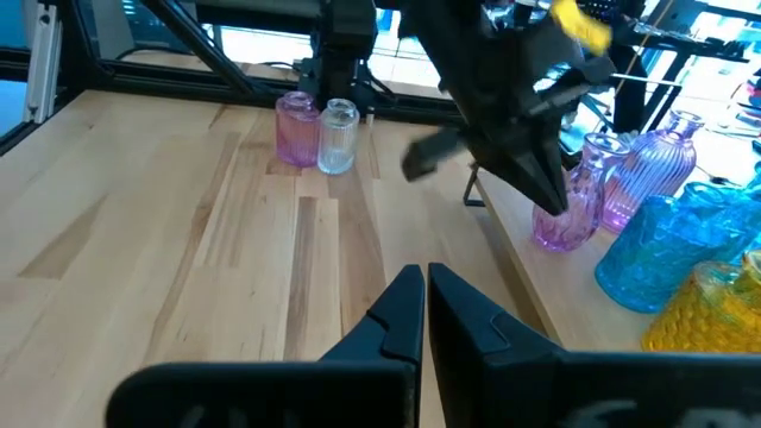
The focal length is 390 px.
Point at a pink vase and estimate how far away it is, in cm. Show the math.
Position in the image: (297, 117)
Edge pixels: (297, 92), (297, 165)
Span in pixels = 165 − 92 = 73 px
Real span ≈ 9.0 cm
Distance from the camera = focal length × real span ÷ span in pixels = 390 × 9.0 ÷ 73 = 48.1 cm
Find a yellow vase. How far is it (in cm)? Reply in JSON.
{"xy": [709, 320], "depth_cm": 25.3}
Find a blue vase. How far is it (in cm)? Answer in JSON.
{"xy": [680, 233], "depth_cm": 29.9}
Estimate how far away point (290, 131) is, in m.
0.472
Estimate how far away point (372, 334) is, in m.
0.066
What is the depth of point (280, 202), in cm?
43.5
